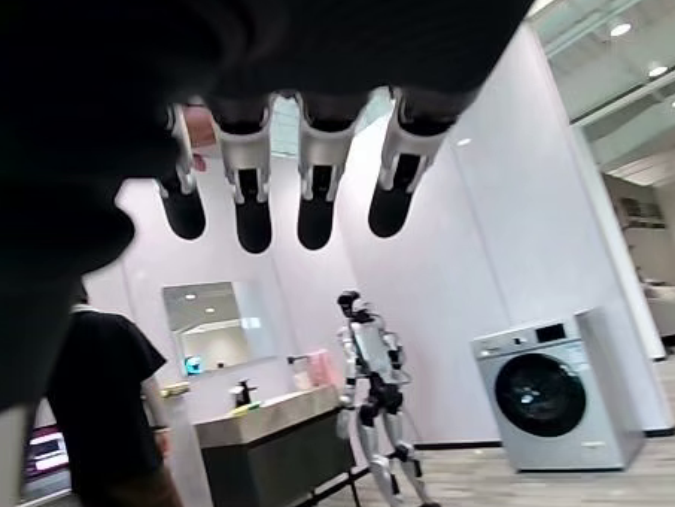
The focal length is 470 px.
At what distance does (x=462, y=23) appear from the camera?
13.2 cm

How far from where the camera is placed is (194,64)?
0.299 feet

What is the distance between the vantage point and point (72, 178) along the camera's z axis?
6.1 centimetres

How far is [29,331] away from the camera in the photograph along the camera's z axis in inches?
3.92

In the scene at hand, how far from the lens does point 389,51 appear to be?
0.14m

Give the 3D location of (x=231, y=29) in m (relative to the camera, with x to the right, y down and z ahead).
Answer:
(-0.022, -0.045, 0.099)

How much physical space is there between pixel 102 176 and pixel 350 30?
0.277ft

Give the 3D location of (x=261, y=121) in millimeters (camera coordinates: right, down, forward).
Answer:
(-30, -50, 185)

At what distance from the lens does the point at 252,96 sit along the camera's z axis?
15.6 cm

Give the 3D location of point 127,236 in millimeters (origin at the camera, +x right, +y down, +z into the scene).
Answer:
(-52, -4, 112)

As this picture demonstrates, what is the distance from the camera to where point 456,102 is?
0.18m

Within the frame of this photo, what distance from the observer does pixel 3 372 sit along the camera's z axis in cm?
9.8

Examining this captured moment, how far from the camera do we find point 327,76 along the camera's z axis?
14.2 centimetres
